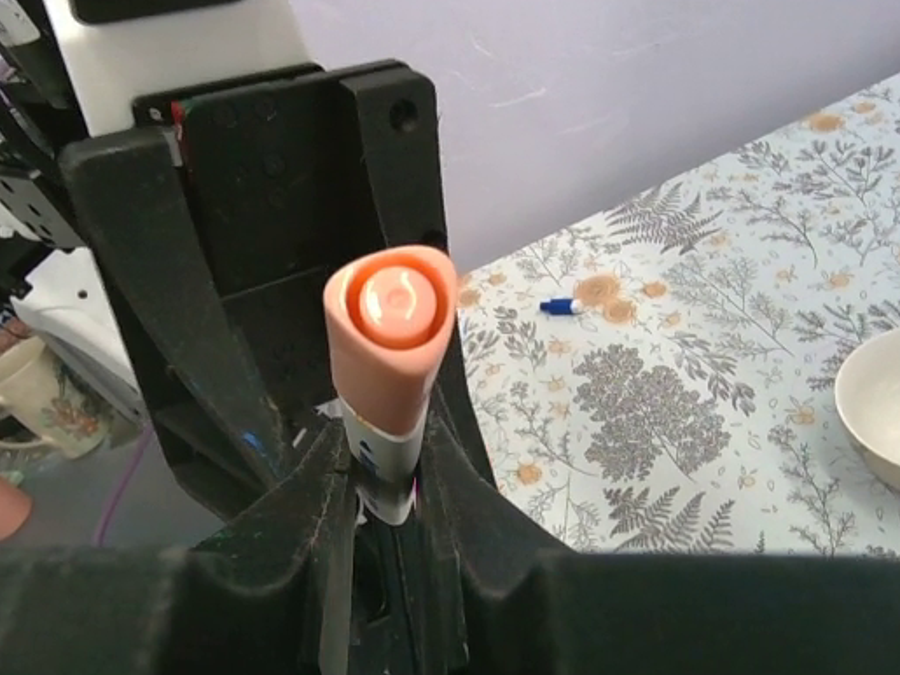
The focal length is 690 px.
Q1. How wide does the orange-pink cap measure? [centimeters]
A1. 1.6 cm

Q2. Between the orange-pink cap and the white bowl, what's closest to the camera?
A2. the orange-pink cap

